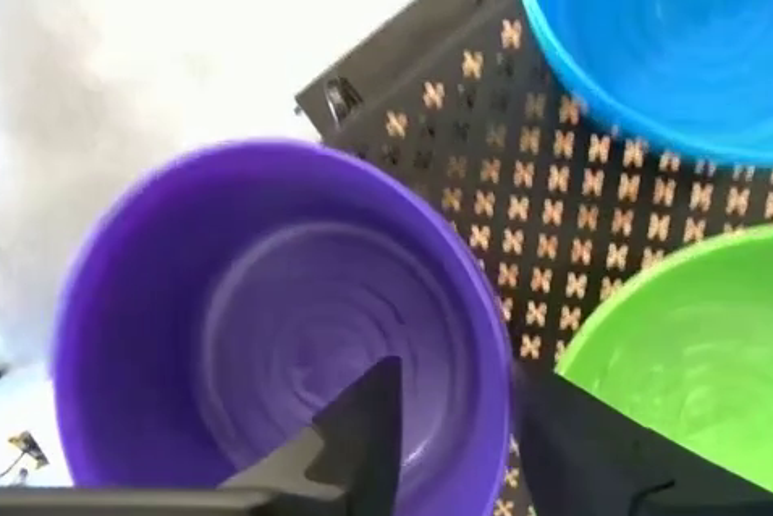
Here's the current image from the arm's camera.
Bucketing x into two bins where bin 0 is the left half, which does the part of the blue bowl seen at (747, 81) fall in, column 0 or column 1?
Column 1
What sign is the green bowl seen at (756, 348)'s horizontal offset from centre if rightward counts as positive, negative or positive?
Positive
